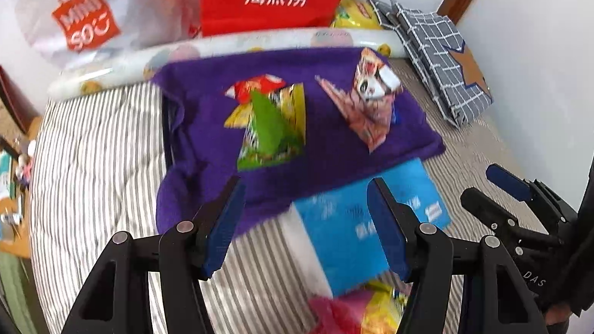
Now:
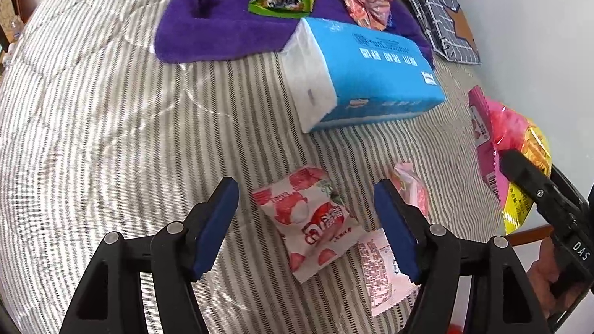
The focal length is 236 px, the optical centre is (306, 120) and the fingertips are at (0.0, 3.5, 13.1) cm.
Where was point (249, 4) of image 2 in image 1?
[238, 163]
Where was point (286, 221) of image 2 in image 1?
out of view
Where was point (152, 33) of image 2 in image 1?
[153, 212]
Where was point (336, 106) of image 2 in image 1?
[334, 299]
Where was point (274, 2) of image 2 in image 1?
[263, 159]
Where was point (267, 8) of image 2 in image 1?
[256, 163]
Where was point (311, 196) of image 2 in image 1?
out of view
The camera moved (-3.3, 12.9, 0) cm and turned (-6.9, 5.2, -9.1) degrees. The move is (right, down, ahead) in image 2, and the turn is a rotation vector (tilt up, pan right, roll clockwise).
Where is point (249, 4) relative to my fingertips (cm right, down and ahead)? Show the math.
Match in image 1: (238, 163)
Lens distortion: too large to triangulate
Depth by eye ≈ 22.9 cm
Right of the camera ≈ -6.1 cm
Down from the camera ≈ -12.6 cm
Offset = (right, down, depth) - fingertips = (-6.1, -12.6, 22.9) - (0.0, 3.5, 13.1) = (-6.1, -16.1, 9.8) cm
Is that point where the fingertips would close? no
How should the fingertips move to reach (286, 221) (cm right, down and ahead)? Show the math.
Match in image 1: out of view, so can't triangulate
Depth by eye ≈ 14.2 cm
Right of the camera ≈ -1.3 cm
Down from the camera ≈ 6.5 cm
Offset = (right, down, depth) - fingertips = (-1.3, 6.5, 14.2) - (0.0, 3.5, 13.1) = (-1.3, 3.0, 1.1) cm
Is that point where the fingertips would close? no
